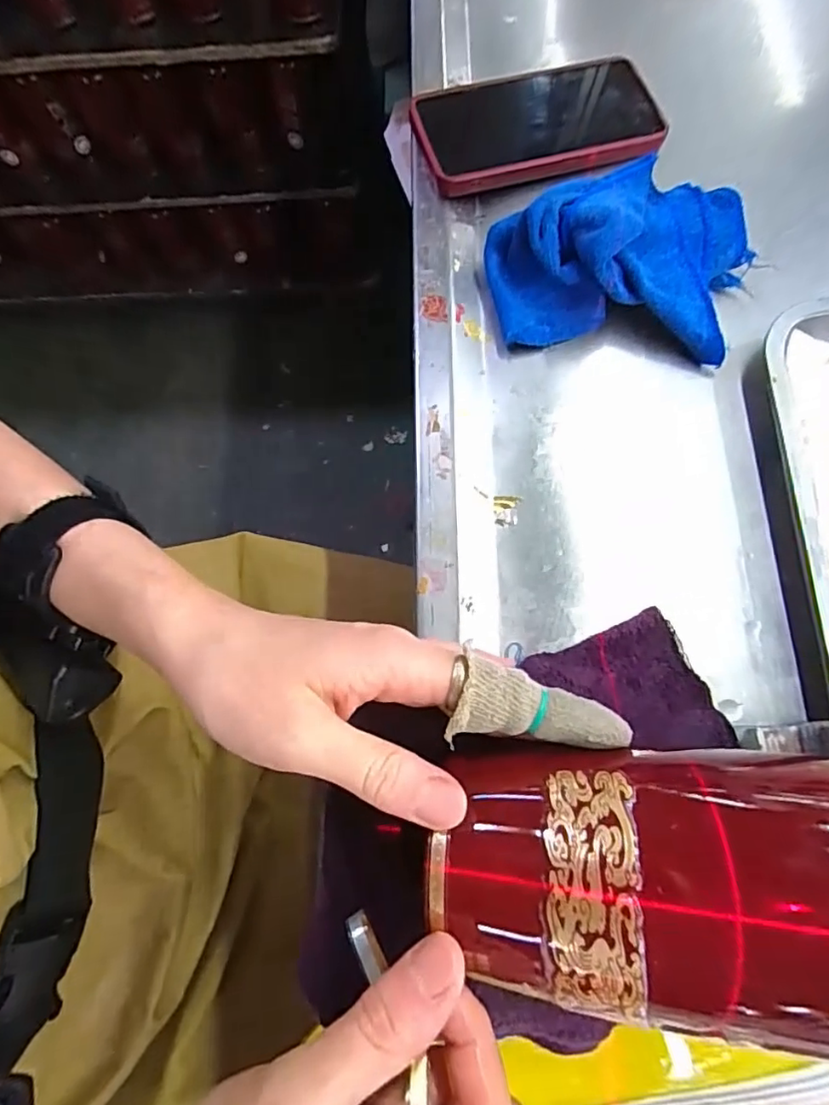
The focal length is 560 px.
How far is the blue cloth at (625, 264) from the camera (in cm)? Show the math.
Opposite edges: (483, 260), (754, 260)
Actual size: about 16.4 cm
Size in pixels = 754 - 483 = 271 px
Distance from the camera = focal length * actual size / size in pixels = 560 * 16.4 / 271 = 33.9 cm
